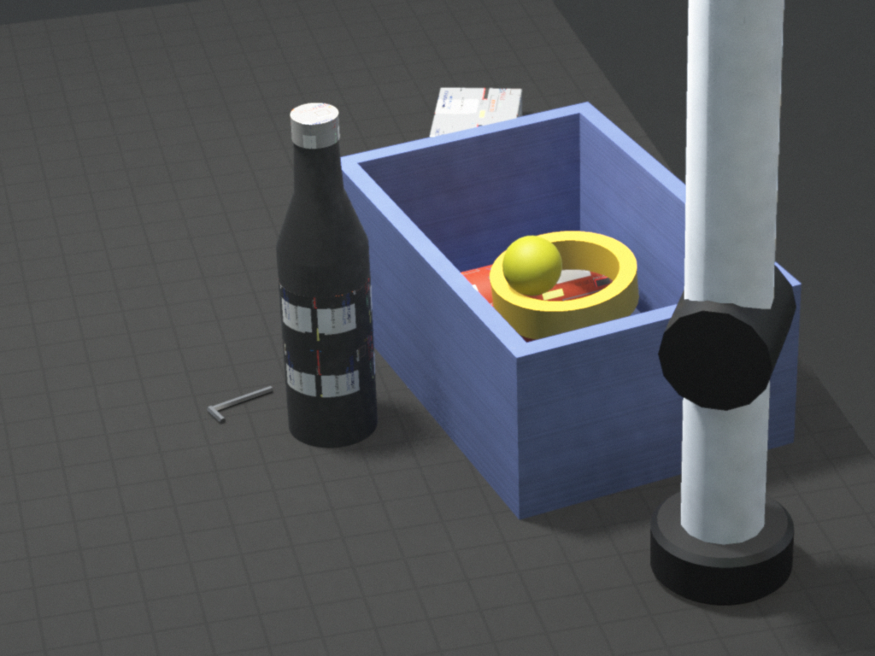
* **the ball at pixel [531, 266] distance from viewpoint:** 1.7 m.
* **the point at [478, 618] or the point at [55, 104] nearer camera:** The point at [478, 618].
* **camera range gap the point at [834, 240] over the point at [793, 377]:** 1.7 m.
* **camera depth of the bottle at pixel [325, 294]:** 1.7 m.
